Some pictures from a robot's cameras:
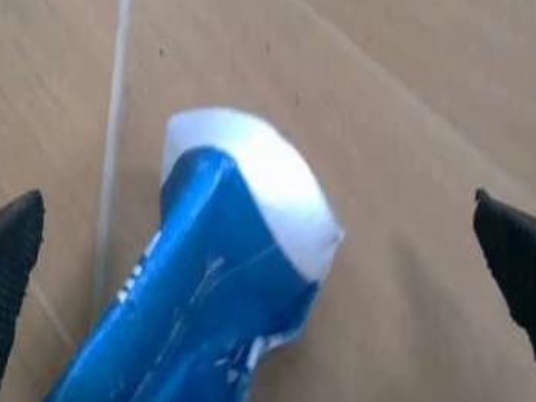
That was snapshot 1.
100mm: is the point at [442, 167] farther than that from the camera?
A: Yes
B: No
A: Yes
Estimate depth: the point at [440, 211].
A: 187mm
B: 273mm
A: 187mm
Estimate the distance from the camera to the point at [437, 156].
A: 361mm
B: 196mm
B: 196mm
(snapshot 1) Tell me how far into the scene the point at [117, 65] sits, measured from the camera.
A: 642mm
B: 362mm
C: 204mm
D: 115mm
C: 204mm
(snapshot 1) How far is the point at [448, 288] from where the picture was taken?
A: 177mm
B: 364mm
A: 177mm
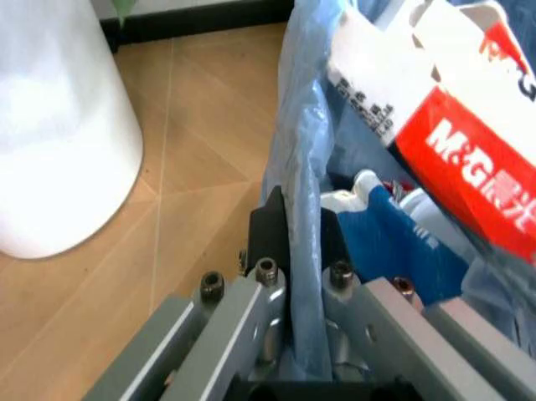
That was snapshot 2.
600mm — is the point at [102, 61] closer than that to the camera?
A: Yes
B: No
A: Yes
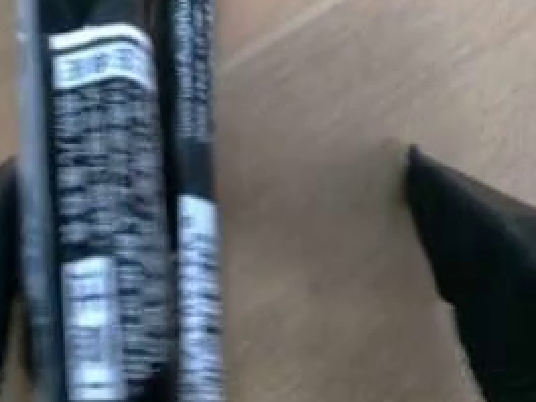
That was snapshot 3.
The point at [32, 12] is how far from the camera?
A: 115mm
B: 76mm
A: 115mm
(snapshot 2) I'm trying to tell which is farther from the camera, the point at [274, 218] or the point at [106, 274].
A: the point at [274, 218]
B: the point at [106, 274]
B: the point at [106, 274]
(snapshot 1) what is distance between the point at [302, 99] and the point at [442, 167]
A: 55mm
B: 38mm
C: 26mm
A: 55mm
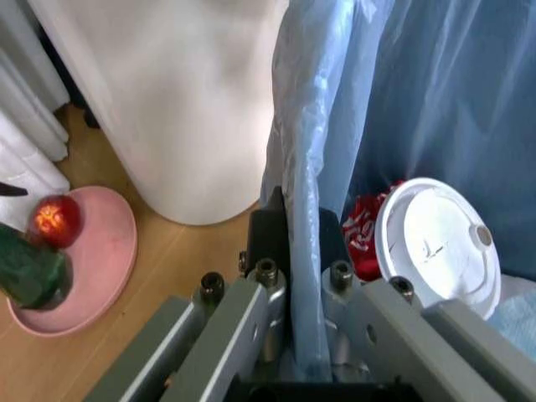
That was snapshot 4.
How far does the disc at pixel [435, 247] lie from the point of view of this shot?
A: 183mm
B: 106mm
A: 183mm
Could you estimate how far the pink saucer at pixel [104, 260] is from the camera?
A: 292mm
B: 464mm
B: 464mm
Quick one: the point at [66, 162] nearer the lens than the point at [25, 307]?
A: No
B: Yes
A: No
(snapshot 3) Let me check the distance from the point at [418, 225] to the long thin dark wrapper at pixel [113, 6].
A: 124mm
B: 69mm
B: 69mm
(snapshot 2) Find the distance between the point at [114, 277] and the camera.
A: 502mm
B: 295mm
A: 502mm
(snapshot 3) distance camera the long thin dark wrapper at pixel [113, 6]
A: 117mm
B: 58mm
A: 117mm
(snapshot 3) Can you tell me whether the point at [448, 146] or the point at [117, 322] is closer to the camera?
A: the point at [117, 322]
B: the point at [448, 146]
A: the point at [117, 322]
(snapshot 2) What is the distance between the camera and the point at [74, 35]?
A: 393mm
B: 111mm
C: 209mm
A: 393mm
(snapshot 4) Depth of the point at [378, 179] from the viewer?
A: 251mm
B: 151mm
A: 251mm
